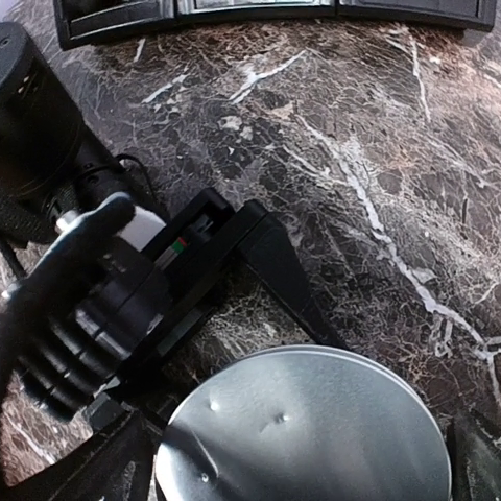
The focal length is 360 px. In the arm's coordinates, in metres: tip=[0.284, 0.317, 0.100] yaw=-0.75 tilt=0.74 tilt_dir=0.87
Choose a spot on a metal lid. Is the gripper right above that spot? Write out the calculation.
Metal lid: at (311, 423)
Going straight down, the gripper lands at: (299, 432)
Offset right in the picture: about 0.004 m
Offset up in the picture: about 0.003 m
Picture right, in the arm's axes = (cos(yaw), sin(yaw)) = (cos(-0.75), sin(-0.75)) = (0.732, -0.682)
Picture up, in the arm's axes = (-sin(yaw), cos(yaw)) = (0.682, 0.732)
Move = offset right * picture right + offset up * picture up = 0.004 * (0.732, -0.682) + 0.003 * (0.682, 0.732) = (0.005, -0.001) m
Target = tip + move = (0.284, 0.317) + (0.005, -0.001) = (0.289, 0.316) m
Distance to move = sqrt(0.005^2 + (-0.001)^2) = 0.005 m
Lined up (within 0.02 m)? 0.005 < 0.02, so yes
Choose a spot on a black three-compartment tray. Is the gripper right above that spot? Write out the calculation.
Black three-compartment tray: at (86, 21)
Going straight down, the gripper lands at: (299, 432)
Offset right in the picture: about -0.183 m
Offset up in the picture: about 0.277 m
Picture right, in the arm's axes = (cos(yaw), sin(yaw)) = (cos(-0.75), sin(-0.75)) = (0.732, -0.682)
Picture up, in the arm's axes = (-sin(yaw), cos(yaw)) = (0.682, 0.732)
Move = offset right * picture right + offset up * picture up = -0.183 * (0.732, -0.682) + 0.277 * (0.682, 0.732) = (0.055, 0.328) m
Target = tip + move = (0.284, 0.317) + (0.055, 0.328) = (0.339, 0.645) m
Distance to move = sqrt(0.055^2 + 0.328^2) = 0.333 m
Lined up (within 0.02 m)? 0.333 >= 0.02, so no
